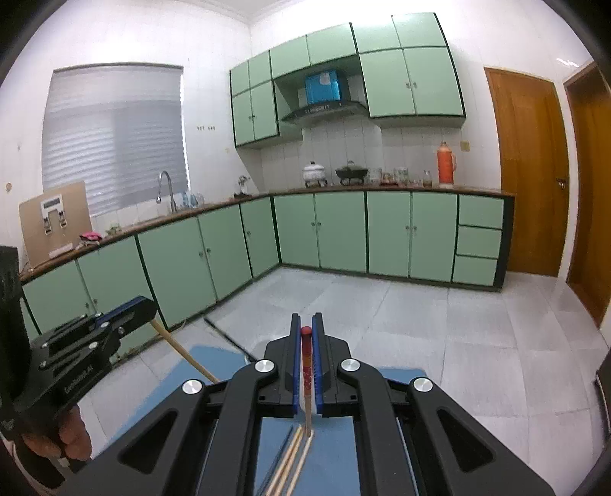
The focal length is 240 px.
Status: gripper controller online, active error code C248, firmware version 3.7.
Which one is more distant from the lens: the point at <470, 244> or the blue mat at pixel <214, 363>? It would be the point at <470, 244>.
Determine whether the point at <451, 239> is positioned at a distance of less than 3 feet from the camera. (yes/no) No.
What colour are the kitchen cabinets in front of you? The cabinets are pale green.
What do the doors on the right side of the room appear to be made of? They appear to be made of wood.
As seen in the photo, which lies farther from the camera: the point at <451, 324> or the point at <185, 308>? The point at <185, 308>, it's more distant.
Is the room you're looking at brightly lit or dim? The room is brightly lit, with the cabinets and floor clearly visible.
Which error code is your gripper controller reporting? Error code C248
